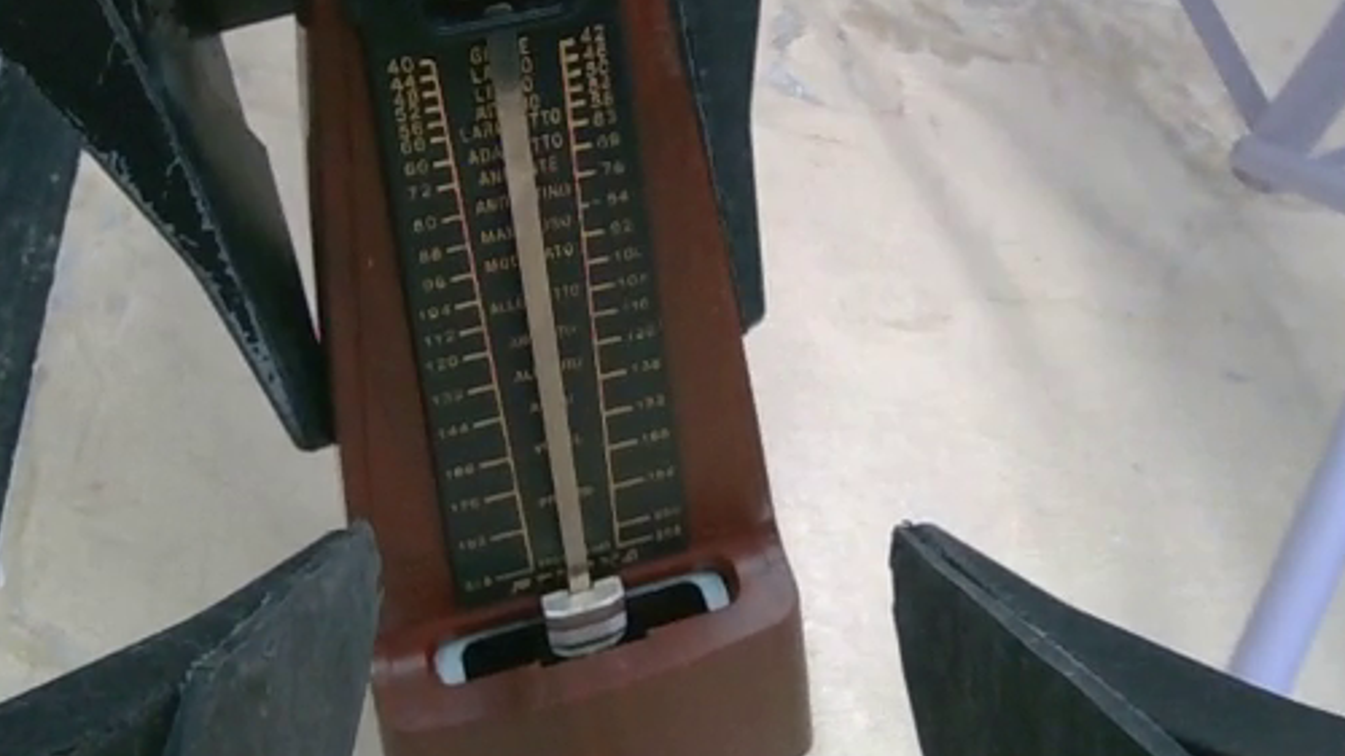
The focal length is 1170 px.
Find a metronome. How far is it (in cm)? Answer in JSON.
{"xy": [587, 663], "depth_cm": 21.1}
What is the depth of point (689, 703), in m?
0.22
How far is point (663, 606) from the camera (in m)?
0.21
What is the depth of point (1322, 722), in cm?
7.9
